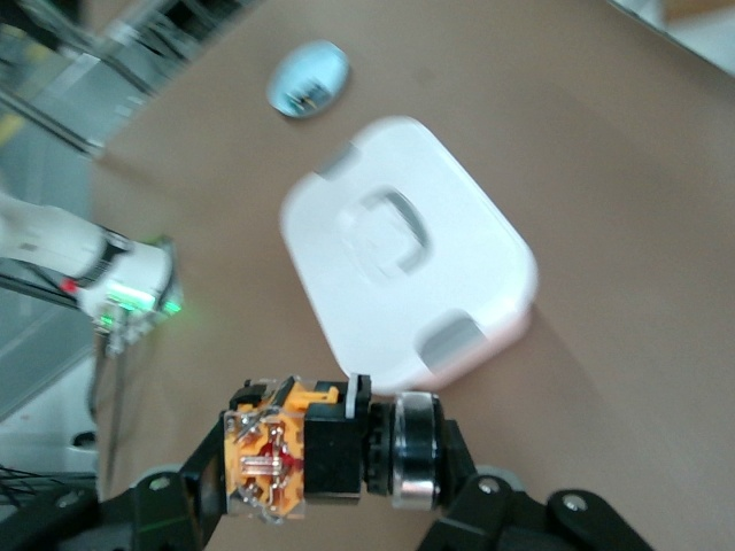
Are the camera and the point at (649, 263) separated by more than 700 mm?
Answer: No
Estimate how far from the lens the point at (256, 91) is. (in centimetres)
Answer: 104.8 cm, roughly.
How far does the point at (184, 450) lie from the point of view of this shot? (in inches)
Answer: It's about 29.4 in away.
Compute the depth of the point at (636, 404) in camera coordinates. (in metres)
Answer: That's 0.485 m.
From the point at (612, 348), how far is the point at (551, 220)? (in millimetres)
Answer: roughly 186 mm
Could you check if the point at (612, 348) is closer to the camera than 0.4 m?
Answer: No
